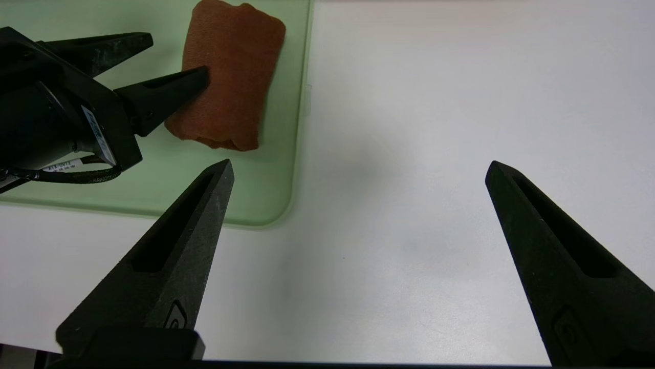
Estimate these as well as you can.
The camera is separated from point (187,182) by 32 cm.
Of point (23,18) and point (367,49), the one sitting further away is point (23,18).
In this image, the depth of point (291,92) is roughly 32 cm.
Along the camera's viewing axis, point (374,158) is 30 cm out.
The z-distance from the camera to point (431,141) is 30 cm.
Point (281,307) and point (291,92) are 20 cm apart.
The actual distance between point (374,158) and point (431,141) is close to 5 cm.
